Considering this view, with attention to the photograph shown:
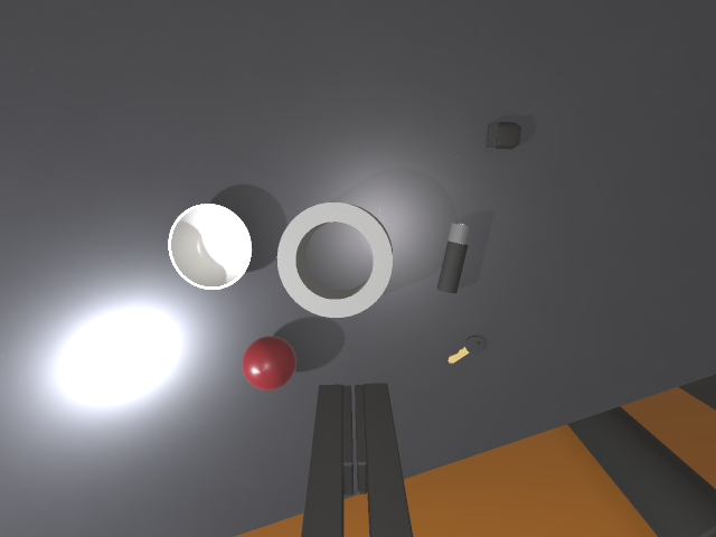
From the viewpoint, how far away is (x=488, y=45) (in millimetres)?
421

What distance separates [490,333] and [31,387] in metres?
0.544

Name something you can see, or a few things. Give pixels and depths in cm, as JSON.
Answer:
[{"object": "plug", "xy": [503, 135], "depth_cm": 41.8}, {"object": "bowl", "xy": [209, 246], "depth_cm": 46.8}, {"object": "battery", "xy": [454, 257], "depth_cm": 43.0}, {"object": "ball", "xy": [269, 363], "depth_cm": 42.7}, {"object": "key", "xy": [468, 348], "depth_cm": 45.9}]

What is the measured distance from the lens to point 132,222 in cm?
47.7

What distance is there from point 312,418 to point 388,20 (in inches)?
17.00

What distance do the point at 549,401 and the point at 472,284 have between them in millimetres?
153

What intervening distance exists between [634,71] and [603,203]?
0.127 meters

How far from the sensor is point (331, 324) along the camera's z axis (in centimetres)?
47.2

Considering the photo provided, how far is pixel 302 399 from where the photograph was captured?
48.7cm

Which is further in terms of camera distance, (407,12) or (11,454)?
(11,454)

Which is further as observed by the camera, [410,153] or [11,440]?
[11,440]

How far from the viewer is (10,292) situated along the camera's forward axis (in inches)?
19.74

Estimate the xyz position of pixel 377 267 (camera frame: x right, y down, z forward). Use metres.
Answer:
(0.019, -0.001, 0.411)

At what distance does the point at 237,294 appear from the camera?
1.565 feet

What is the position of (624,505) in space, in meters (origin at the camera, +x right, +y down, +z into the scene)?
(0.395, 0.350, 0.632)

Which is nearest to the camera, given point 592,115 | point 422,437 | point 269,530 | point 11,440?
point 592,115

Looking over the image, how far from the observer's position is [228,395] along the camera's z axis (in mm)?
494

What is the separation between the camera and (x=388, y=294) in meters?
0.462
